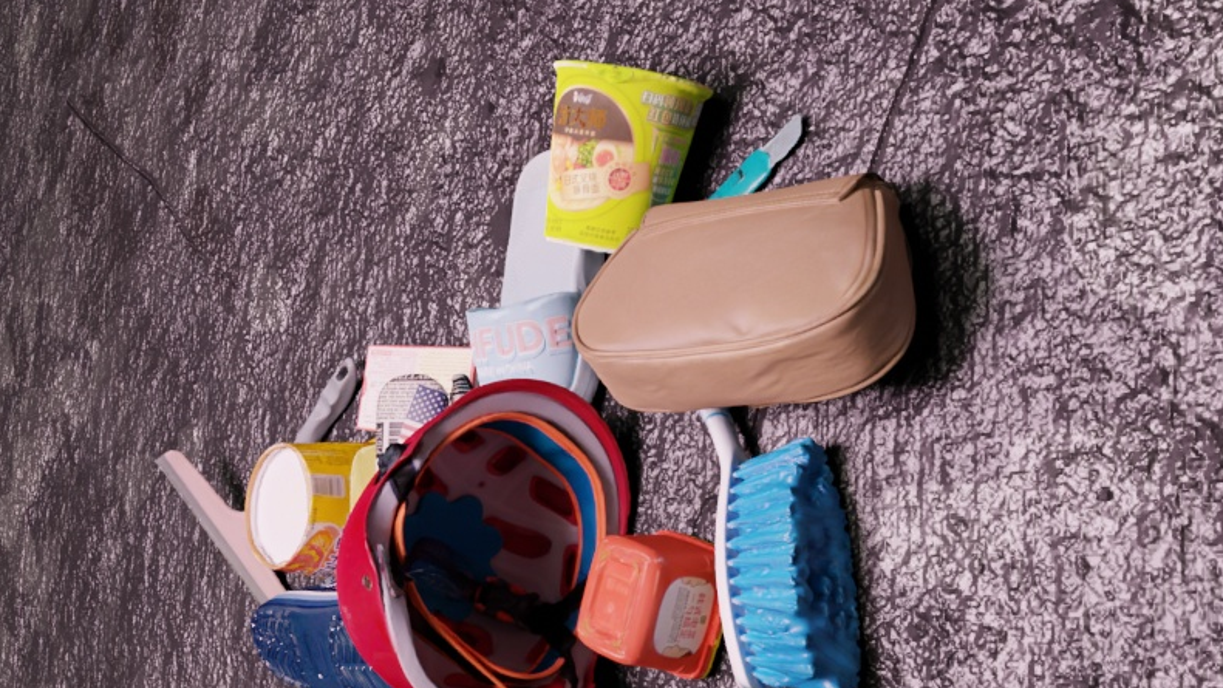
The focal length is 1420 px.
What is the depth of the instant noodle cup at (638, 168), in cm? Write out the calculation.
Edges: (611, 63), (611, 252)
Real size ≈ 13.2 cm
Size in pixels = 252 - 63 = 189 px
Distance = focal length * real size / size in pixels = 1420 * 13.2 / 189 = 99.2 cm
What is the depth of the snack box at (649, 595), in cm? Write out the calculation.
Edges: (667, 530), (667, 672)
Real size ≈ 9.4 cm
Size in pixels = 672 - 530 = 142 px
Distance = focal length * real size / size in pixels = 1420 * 9.4 / 142 = 94.0 cm
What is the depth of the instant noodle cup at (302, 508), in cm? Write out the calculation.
Edges: (309, 442), (309, 574)
Real size ≈ 11.5 cm
Size in pixels = 574 - 442 = 132 px
Distance = focal length * real size / size in pixels = 1420 * 11.5 / 132 = 123.7 cm
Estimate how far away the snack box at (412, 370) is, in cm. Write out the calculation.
Edges: (363, 371), (472, 371)
Real size ≈ 9.3 cm
Size in pixels = 472 - 363 = 109 px
Distance = focal length * real size / size in pixels = 1420 * 9.3 / 109 = 121.2 cm
